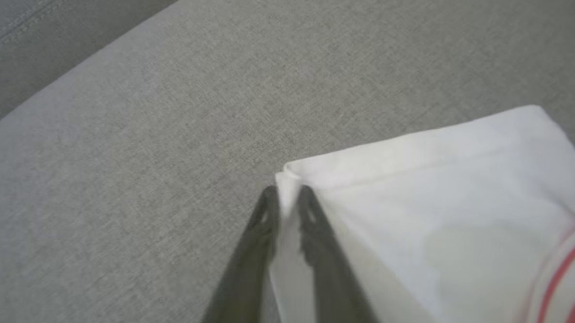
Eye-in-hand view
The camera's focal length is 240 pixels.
Q: Camera-to-surface at column 158, row 236 range?
A: 10.2 centimeters.
Q: Camera-to-surface at column 30, row 151 range?
A: 12.3 centimeters.
Q: Camera-to-surface at column 254, row 61 range?
A: 12.9 centimeters.
Q: Camera-to-surface at column 314, row 196 range?
A: 9.4 centimeters.
Q: Camera-to-surface at column 83, row 18 range?
A: 22.4 centimeters.
